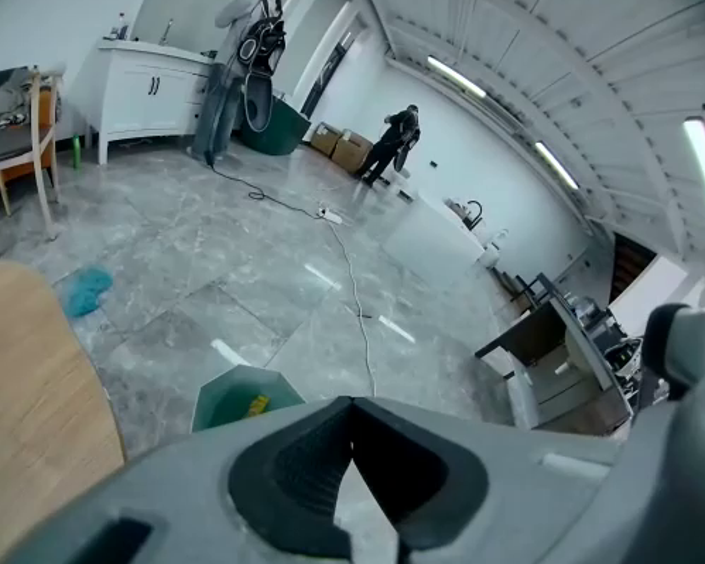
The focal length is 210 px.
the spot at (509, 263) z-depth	4803 millimetres
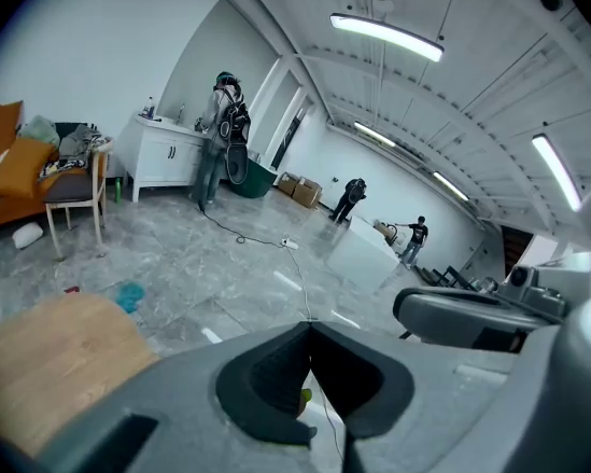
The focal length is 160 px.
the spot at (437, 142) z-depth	2436 millimetres
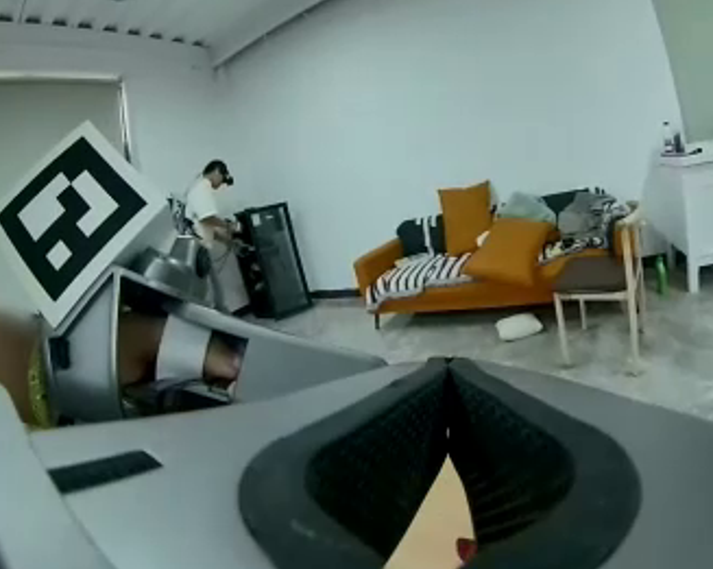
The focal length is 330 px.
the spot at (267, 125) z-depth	3060 millimetres
